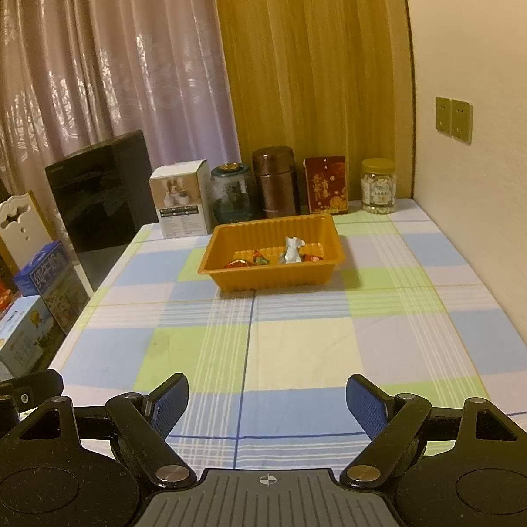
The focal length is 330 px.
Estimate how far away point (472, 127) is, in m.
0.482
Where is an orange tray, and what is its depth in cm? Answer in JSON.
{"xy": [238, 240], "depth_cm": 74.7}
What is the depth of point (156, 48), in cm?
122.6
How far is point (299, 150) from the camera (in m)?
0.826
